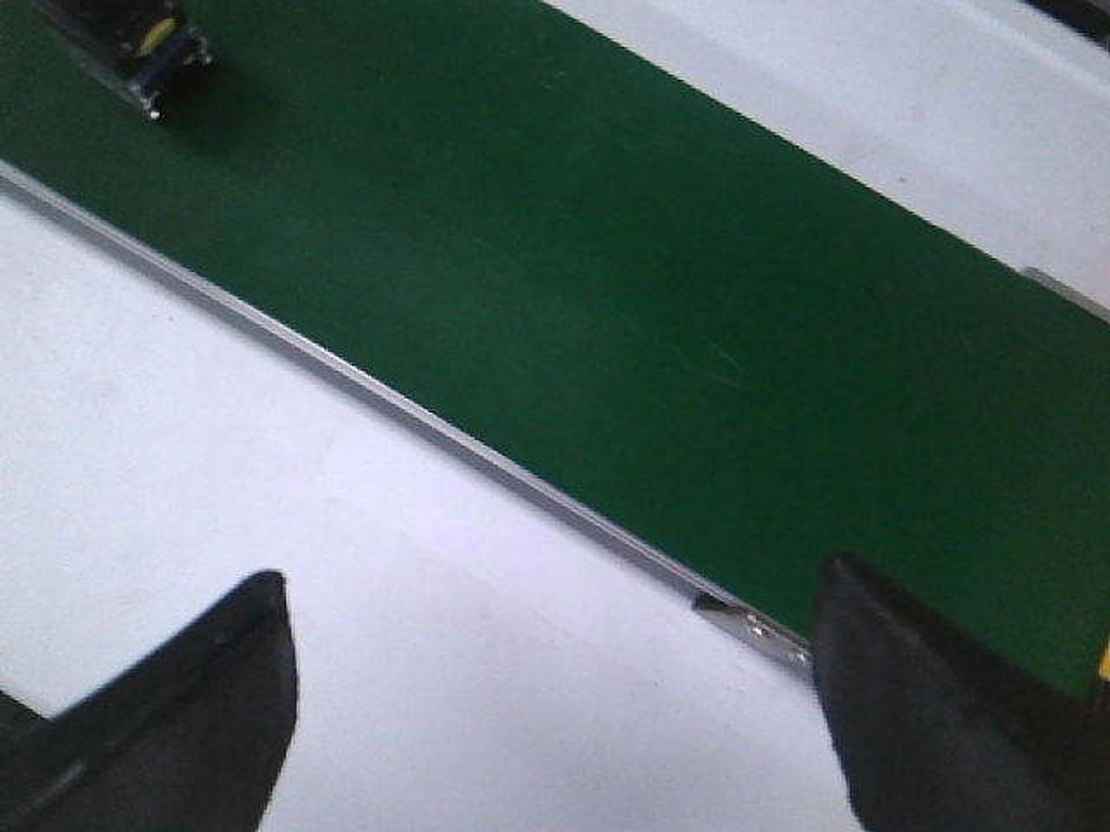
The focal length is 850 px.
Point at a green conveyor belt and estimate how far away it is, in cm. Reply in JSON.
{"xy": [765, 368], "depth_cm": 28.3}
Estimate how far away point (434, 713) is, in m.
0.32
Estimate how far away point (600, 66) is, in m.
0.30
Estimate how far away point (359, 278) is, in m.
0.28
